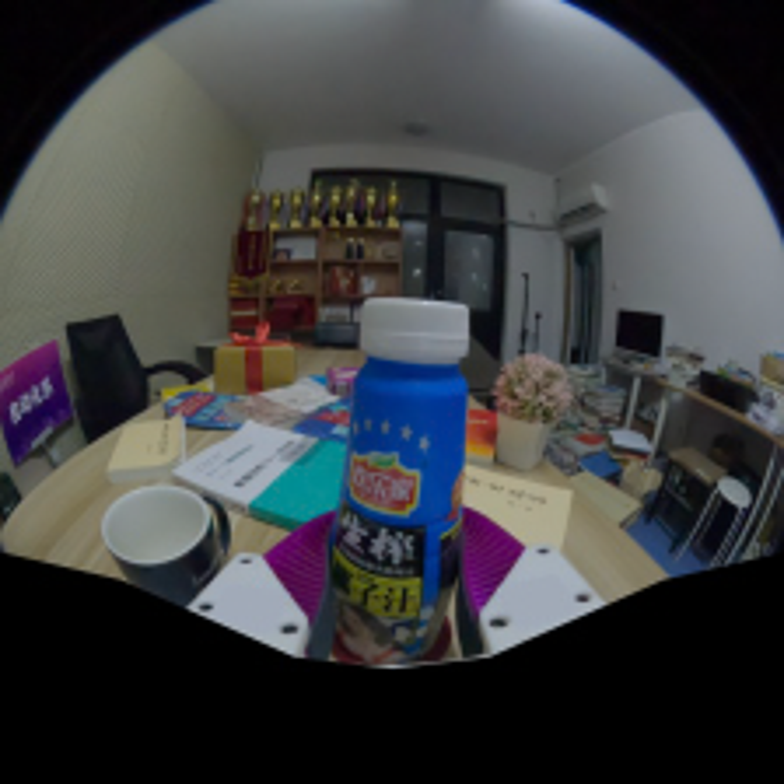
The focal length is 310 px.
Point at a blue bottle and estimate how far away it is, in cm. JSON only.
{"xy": [397, 540], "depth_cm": 9.0}
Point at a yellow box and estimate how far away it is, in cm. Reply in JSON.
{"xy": [239, 369], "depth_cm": 65.8}
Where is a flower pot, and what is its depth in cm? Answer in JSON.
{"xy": [519, 446], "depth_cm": 41.6}
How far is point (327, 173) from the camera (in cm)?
288.2
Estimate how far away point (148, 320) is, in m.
1.580
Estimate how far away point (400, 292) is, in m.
3.246
